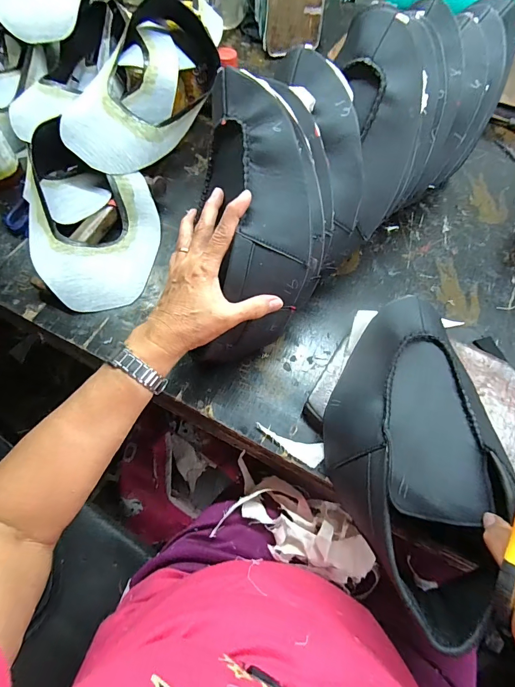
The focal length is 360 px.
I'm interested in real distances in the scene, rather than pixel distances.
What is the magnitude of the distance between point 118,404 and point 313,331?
0.24 meters

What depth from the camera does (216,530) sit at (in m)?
0.42

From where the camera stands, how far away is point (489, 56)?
397 millimetres

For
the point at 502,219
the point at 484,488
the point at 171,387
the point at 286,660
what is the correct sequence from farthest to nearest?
the point at 502,219
the point at 171,387
the point at 484,488
the point at 286,660

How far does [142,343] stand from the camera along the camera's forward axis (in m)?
0.34

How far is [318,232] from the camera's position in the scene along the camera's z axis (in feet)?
1.16

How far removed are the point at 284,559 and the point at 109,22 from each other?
79.2 centimetres

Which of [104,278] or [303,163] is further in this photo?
[104,278]

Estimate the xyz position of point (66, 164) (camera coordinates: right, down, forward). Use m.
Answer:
(-0.277, -0.259, 0.516)

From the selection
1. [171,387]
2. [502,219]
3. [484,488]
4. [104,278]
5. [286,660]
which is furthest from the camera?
[502,219]

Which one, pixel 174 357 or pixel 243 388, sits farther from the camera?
pixel 243 388

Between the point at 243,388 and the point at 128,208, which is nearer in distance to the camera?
the point at 243,388

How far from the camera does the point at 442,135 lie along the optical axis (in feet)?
1.36

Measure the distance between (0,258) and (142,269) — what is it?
19.9cm

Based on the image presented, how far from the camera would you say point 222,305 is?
34.7cm

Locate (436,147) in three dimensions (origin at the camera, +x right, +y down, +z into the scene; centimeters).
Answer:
(21.0, -23.1, 42.1)

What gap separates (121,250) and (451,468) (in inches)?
17.89

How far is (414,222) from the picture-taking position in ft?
1.77

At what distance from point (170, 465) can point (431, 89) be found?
2.721ft

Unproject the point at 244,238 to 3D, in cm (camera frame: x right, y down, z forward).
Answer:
(-1.2, -10.0, 34.4)

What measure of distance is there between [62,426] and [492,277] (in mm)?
547

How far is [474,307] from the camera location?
1.565 ft

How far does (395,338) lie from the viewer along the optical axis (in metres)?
0.38
